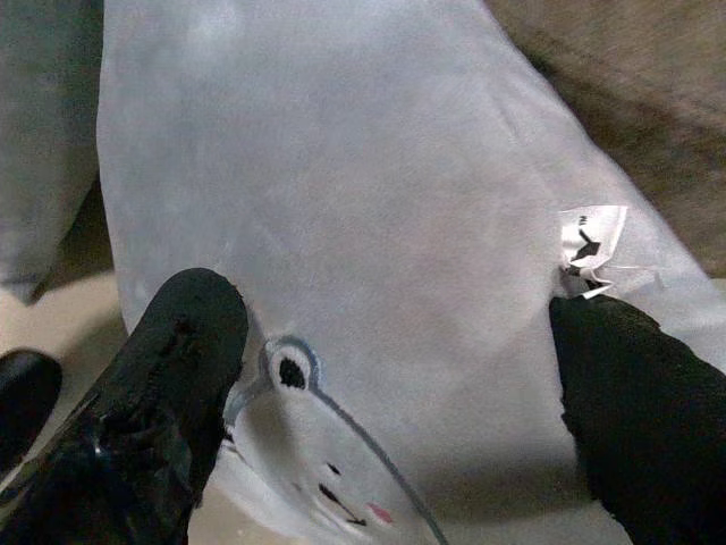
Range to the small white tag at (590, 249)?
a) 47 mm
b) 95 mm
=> b) 95 mm
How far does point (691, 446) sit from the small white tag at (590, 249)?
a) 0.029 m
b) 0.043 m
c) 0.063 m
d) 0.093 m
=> b) 0.043 m
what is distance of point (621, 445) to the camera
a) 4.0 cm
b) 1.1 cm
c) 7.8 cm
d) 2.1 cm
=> c) 7.8 cm
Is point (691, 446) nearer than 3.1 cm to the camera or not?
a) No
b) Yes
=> a) No
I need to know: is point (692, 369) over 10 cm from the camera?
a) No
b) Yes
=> a) No
